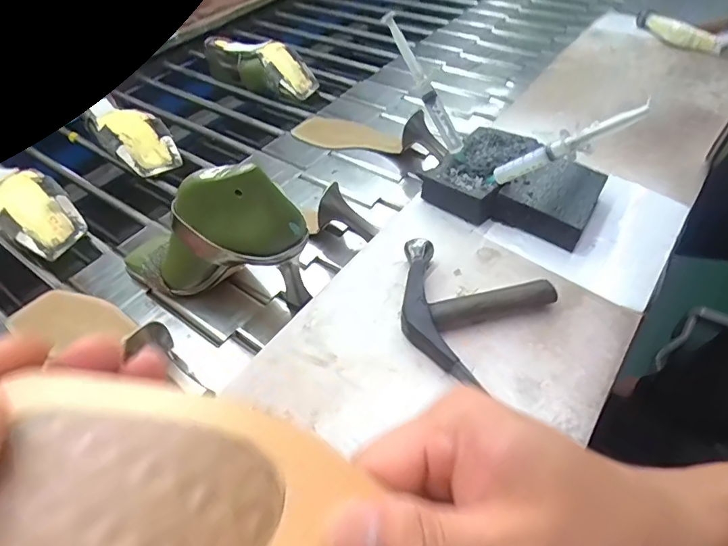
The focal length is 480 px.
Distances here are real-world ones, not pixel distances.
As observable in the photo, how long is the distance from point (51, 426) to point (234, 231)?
300 millimetres

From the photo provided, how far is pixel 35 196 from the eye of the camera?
593mm

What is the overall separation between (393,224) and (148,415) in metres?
0.402

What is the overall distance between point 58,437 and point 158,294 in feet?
1.378

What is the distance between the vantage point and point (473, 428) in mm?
171

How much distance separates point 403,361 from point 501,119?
46.8 centimetres

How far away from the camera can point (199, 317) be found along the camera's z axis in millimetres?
521

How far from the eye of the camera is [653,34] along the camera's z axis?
2.509ft

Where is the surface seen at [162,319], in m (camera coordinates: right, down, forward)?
(-0.214, 0.050, 0.512)

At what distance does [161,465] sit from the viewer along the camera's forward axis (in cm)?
14.6

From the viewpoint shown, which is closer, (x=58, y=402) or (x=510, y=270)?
(x=58, y=402)

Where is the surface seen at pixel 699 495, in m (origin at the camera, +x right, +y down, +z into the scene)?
(0.124, 0.082, 0.178)

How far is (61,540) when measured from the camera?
13.0 centimetres

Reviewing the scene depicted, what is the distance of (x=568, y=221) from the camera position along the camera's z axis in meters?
0.452

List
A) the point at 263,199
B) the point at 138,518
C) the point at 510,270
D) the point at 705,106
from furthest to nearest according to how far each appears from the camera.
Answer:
the point at 705,106 → the point at 510,270 → the point at 263,199 → the point at 138,518

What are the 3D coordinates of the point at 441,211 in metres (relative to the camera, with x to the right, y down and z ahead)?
(0.083, -0.066, 0.512)

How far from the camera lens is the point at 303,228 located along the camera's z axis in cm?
43.9

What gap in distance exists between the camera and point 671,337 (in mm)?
1246

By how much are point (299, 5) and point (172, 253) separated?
92.8cm

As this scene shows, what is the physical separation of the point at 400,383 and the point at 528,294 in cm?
13.5

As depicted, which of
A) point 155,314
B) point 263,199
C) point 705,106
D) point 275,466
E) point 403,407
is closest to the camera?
point 275,466

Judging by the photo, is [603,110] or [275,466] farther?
[603,110]

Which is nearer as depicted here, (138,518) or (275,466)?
(138,518)
